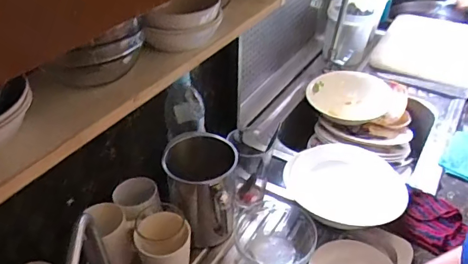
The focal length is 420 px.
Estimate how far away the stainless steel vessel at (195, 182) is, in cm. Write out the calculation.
Edge pixels: (204, 132), (194, 247)
True size ≈ 20.1 cm
Apparent size = √((204 - 194)² + (247 - 132)²) = 115 px
Distance from the camera = focal length · true size / apparent size = 420 · 20.1 / 115 = 73.4 cm
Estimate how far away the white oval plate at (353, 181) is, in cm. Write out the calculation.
Edge pixels: (285, 185), (406, 186)
True size ≈ 24.9 cm
Apparent size = √((406 - 285)² + (186 - 185)²) = 121 px
Distance from the camera = focal length · true size / apparent size = 420 · 24.9 / 121 = 86.4 cm
